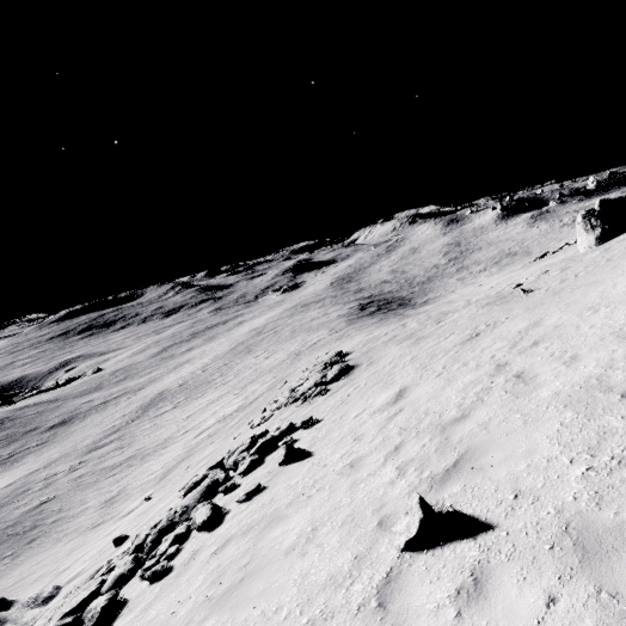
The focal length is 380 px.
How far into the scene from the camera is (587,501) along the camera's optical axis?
3.98 meters

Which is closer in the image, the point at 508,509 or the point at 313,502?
the point at 508,509

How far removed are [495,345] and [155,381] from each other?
56.0m

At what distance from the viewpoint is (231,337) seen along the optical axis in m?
76.6

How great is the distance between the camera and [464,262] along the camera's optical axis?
76.7 metres

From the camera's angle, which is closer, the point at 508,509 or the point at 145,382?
the point at 508,509

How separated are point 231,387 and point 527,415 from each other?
3269 centimetres

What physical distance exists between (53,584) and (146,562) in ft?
30.2

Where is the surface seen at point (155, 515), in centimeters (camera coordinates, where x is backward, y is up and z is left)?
(-1612, -854, 654)

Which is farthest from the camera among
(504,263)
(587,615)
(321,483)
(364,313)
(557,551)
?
(504,263)

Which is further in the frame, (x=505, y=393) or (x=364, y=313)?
(x=364, y=313)

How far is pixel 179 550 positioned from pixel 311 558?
560 centimetres

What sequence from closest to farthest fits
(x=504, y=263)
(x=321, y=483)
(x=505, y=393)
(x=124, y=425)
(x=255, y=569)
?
(x=255, y=569)
(x=505, y=393)
(x=321, y=483)
(x=124, y=425)
(x=504, y=263)

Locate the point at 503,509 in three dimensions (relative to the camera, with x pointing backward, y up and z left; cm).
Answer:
(-457, -247, -238)

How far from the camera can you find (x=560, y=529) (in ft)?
12.6

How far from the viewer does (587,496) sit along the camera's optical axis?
13.3 ft

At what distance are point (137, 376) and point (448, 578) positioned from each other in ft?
250

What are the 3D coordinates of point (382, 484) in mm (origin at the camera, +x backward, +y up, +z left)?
(-6838, -3160, -1292)

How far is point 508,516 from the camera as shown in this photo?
4.41m

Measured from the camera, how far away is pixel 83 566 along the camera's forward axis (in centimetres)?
1568

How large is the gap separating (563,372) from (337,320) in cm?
3871

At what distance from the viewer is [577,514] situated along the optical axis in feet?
12.8

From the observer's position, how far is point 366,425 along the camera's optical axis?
34.5ft
